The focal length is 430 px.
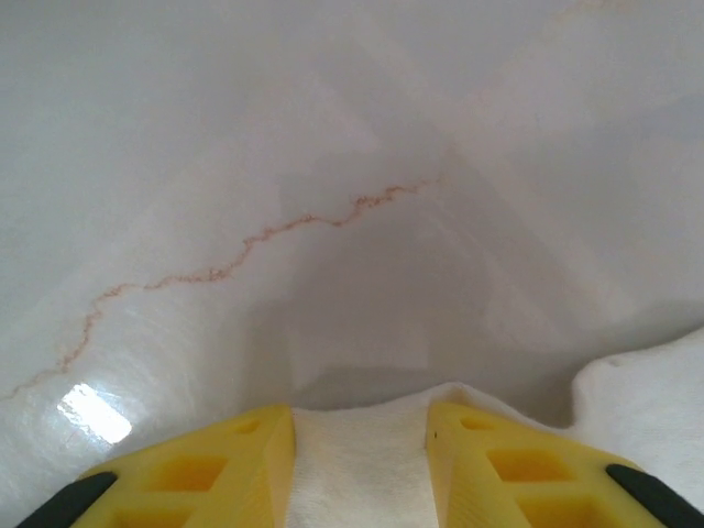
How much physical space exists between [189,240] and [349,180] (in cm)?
3.5

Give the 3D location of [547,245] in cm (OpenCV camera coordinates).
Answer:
(4.0, -0.4, 8.9)

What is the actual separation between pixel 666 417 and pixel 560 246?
46 millimetres

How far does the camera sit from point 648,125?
0.086 m

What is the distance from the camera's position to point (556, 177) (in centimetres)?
8.7

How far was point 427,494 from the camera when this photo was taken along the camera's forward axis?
9.7 centimetres

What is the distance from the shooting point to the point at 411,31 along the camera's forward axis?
0.083m

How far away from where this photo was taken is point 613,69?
85 mm

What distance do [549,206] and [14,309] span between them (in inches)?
4.45

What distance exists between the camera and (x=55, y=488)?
9.5 centimetres

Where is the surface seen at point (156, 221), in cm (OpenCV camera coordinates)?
(-4.0, -0.8, 8.7)

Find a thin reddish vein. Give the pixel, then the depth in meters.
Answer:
[276,230], 0.088 meters

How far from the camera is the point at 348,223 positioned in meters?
0.088

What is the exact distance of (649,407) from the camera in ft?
0.310

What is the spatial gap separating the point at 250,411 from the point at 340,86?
0.067 meters
